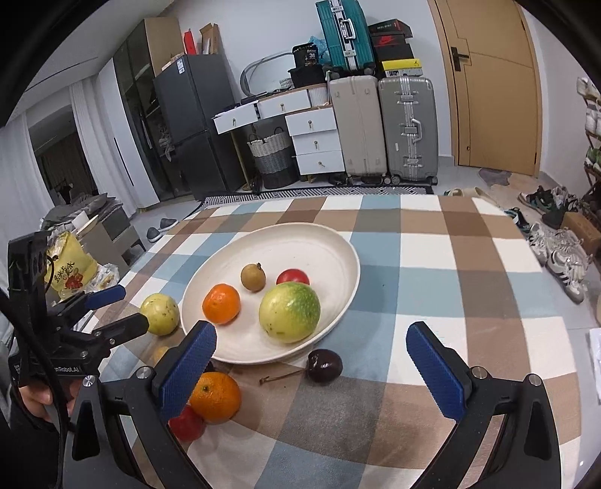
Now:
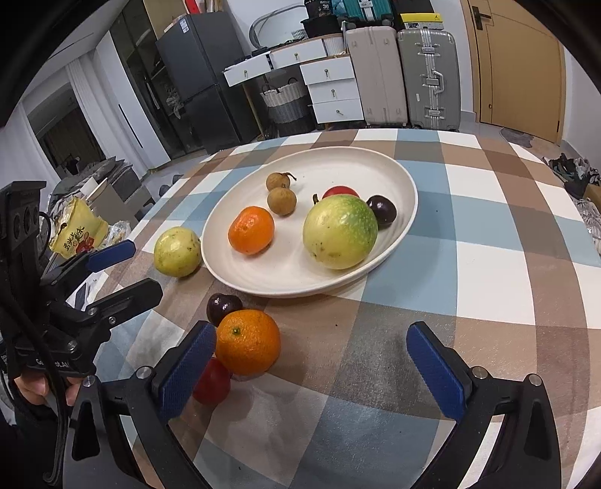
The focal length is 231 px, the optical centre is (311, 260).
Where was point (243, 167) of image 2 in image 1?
[221, 232]
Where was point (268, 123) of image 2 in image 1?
[254, 172]
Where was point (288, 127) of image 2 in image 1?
[272, 178]
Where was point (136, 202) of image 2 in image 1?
[124, 242]
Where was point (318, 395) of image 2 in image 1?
[268, 439]
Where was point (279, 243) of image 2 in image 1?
[244, 315]
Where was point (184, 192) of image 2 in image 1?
[169, 250]
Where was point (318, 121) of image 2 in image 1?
[301, 173]
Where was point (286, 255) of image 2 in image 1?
[249, 326]
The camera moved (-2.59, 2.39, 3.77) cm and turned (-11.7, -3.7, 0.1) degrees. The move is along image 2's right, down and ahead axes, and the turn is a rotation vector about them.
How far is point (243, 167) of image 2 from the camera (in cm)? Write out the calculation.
Match in image 1: (221, 232)
Lens distortion: too large to triangulate
Estimated depth ≈ 35.4 cm
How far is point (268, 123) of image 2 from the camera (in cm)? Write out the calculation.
Match in image 1: (254, 172)
Lens distortion: too large to triangulate
Estimated depth ≈ 177.3 cm
